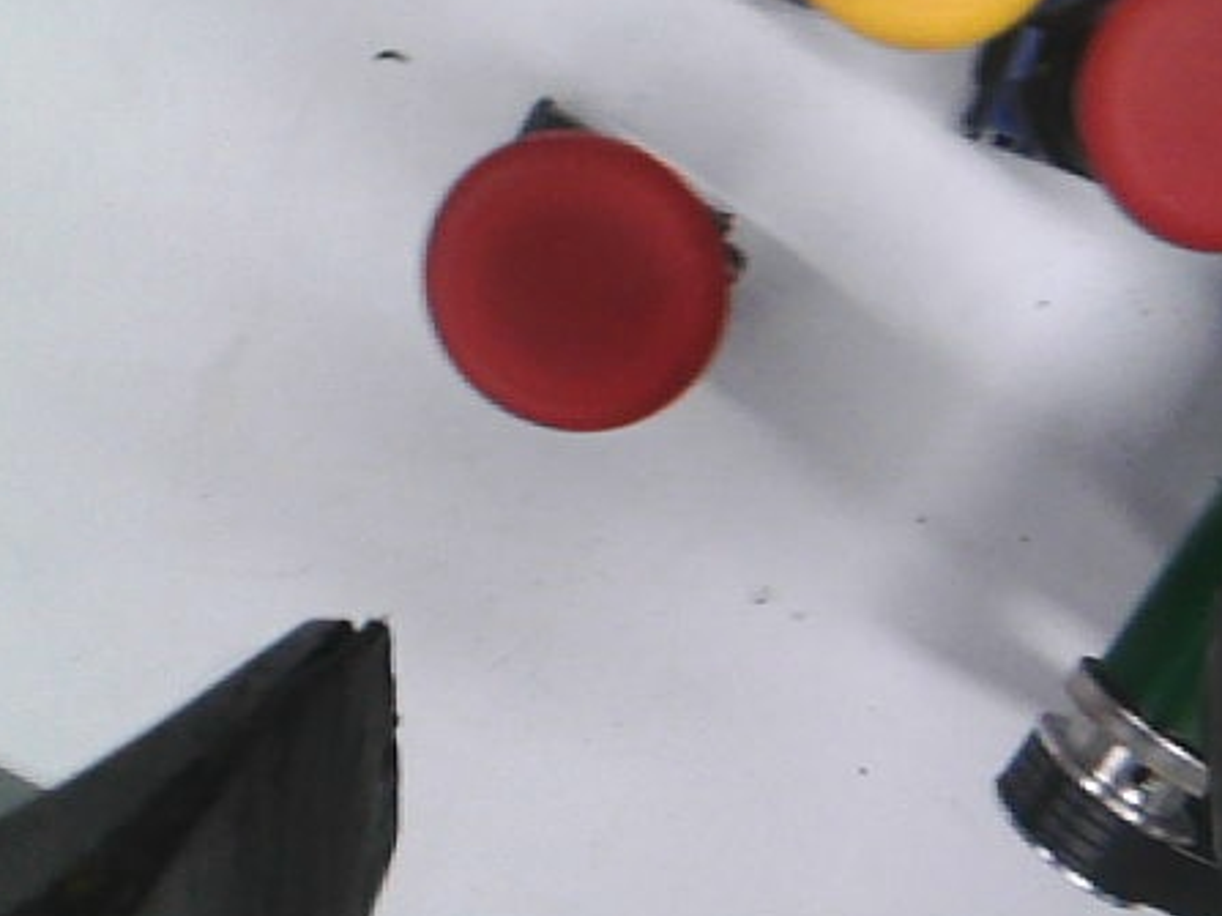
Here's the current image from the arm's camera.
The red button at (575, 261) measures 38 millimetres across.
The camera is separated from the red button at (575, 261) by 167 millimetres.
